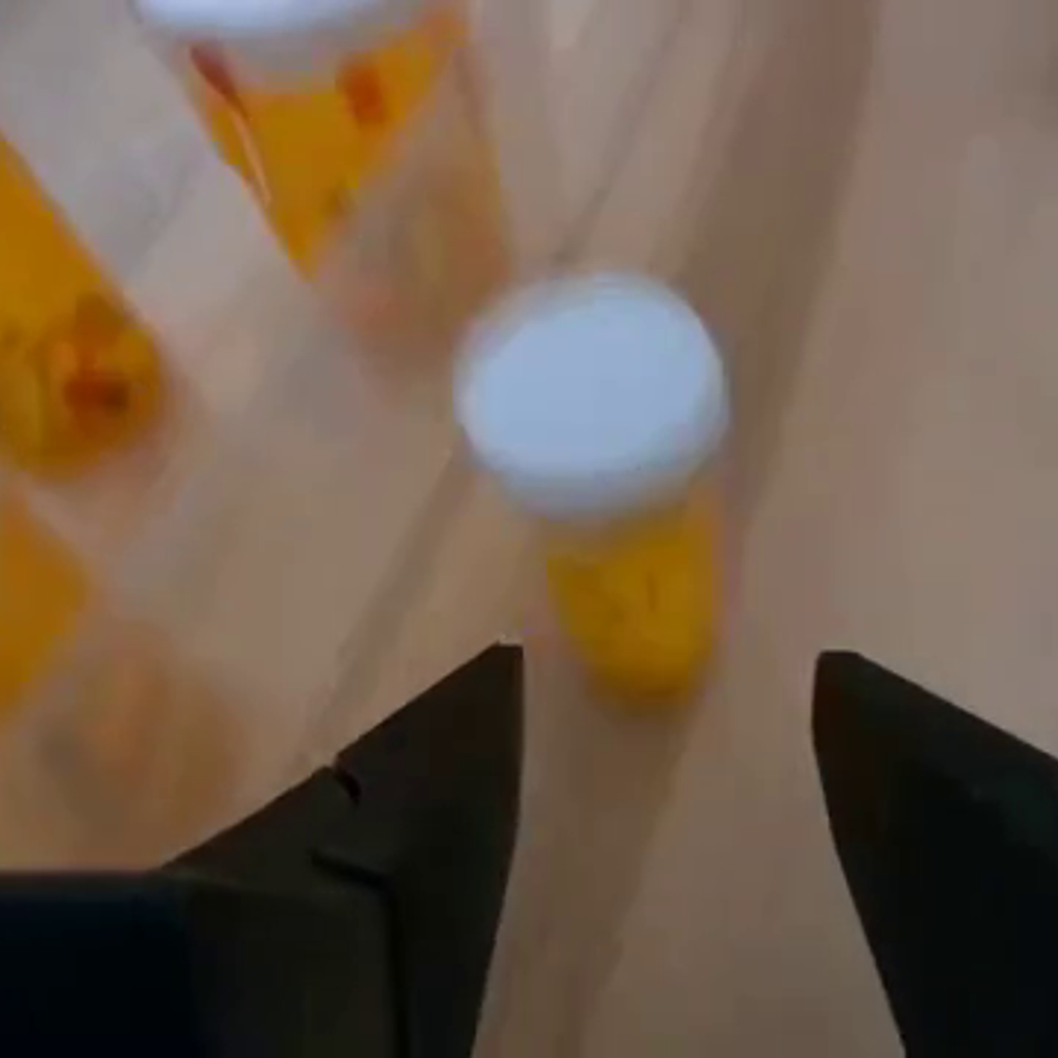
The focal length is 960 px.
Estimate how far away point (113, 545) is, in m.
0.168
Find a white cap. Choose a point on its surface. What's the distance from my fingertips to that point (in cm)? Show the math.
Where the fingertips would meet: at (688, 706), depth ≈ 11.0 cm
White cap: at (589, 377), depth ≈ 9.4 cm
Ahead = object depth - fingertip depth = 9.4 - 11.0 = -1.6 cm
Right of the fingertips ≈ -1.1 cm
Down from the fingertips ≈ -3.5 cm
Distance = sqrt(ahead^2 + right^2 + down^2) = sqrt((-1.6)^2 + (-1.1)^2 + (-3.5)^2) = 4.0 cm
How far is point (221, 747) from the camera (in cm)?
14.4
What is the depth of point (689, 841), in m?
0.130
